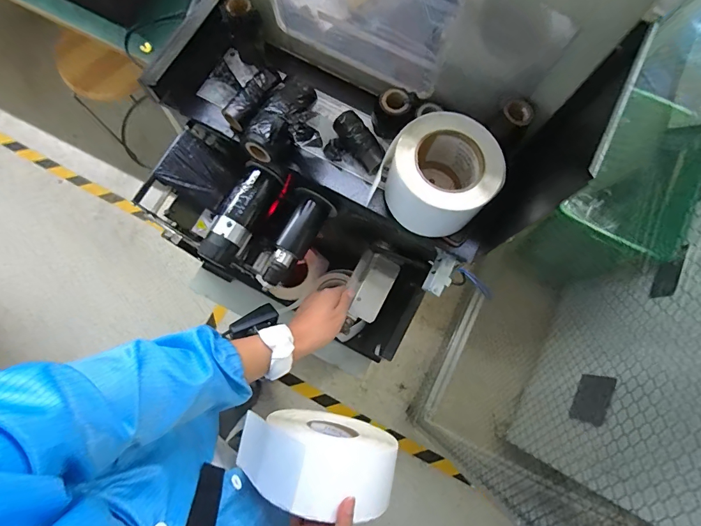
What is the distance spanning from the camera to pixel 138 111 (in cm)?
160.5

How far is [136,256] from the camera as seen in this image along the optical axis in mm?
1478

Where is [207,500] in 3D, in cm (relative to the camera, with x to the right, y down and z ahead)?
(-17.6, 29.4, 47.4)

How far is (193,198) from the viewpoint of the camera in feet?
1.782

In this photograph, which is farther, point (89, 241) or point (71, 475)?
point (89, 241)

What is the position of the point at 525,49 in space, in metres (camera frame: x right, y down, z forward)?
(0.194, -0.237, 0.426)

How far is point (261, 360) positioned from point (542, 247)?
1122 millimetres

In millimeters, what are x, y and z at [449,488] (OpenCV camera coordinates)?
(344, 788, 1341)

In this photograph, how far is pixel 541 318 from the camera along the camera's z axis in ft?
4.295

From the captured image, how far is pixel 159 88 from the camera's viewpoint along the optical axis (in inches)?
20.55

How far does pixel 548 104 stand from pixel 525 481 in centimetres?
56.1

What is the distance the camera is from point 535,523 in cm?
53.9

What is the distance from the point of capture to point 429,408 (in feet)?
4.101

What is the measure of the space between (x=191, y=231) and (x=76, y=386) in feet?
0.902

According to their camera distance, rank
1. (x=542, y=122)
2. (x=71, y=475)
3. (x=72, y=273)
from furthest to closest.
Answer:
(x=72, y=273)
(x=542, y=122)
(x=71, y=475)

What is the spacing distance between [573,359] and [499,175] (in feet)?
3.060

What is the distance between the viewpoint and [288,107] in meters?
0.474

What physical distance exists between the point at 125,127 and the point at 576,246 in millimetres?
1778

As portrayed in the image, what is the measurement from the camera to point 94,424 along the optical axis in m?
0.355

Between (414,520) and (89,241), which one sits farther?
(89,241)

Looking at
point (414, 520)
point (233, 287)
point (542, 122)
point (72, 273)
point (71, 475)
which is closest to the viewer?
point (71, 475)

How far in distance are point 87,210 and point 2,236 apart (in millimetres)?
431
